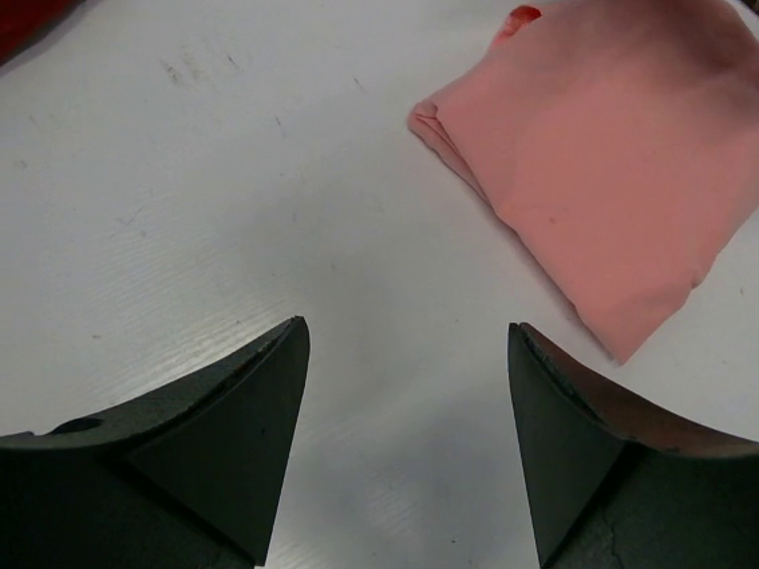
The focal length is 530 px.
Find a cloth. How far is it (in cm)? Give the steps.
Location: (625, 125)
Endpoints: (519, 8), (726, 242)
Size in pixels = sqrt((726 - 519)^2 + (242 - 8)^2) = 312 px
True size: about 22.5 cm
Distance = focal length * true size / size in pixels = 530 * 22.5 / 312 = 38.2 cm
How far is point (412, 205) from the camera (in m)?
0.357
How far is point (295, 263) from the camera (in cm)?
33.1
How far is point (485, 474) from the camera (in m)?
0.324
